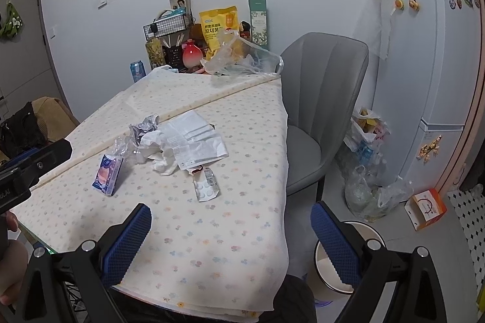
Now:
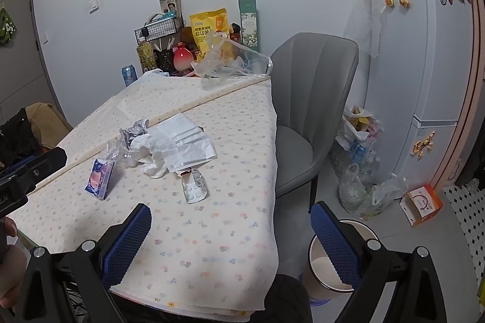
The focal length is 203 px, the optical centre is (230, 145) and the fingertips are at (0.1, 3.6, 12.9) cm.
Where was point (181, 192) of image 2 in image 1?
[192, 190]
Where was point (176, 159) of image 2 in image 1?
[187, 157]
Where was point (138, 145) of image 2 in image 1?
[149, 142]
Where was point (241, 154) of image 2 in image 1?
[253, 153]
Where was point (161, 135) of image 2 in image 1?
[172, 132]
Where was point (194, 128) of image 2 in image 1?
[206, 126]
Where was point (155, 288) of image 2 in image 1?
[164, 287]
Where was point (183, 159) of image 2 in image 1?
[194, 157]
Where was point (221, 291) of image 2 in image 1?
[232, 292]
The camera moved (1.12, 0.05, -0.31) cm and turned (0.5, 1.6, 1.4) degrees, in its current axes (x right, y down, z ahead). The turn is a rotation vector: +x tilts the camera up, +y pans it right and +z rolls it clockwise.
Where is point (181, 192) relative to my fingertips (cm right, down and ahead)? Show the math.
In image 1: (192, 190)
Lens distortion: small
With the camera's turn undone = (192, 190) rotated by (-0.5, -1.6, -1.4) degrees = (187, 193)
Shift in x = 187 − 181 = 6 px, too small to triangulate
Estimated depth ≈ 30.9 cm
Right of the camera ≈ -7.7 cm
Down from the camera ≈ 7.4 cm
Offset = (right, down, depth) − fingertips = (-7.7, 7.4, 30.9) − (0.1, 3.6, 12.9) = (-7.8, 3.8, 18.0) cm
Between the fingers? no
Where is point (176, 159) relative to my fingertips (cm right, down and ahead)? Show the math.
In image 1: (187, 157)
Lens distortion: small
With the camera's turn undone = (187, 157) rotated by (-0.5, -1.6, -1.4) degrees = (181, 160)
Shift in x = 181 − 176 = 5 px, too small to triangulate
Estimated depth ≈ 32.9 cm
Right of the camera ≈ -9.0 cm
Down from the camera ≈ 2.3 cm
Offset = (right, down, depth) − fingertips = (-9.0, 2.3, 32.9) − (0.1, 3.6, 12.9) = (-9.1, -1.3, 20.0) cm
Between the fingers? no
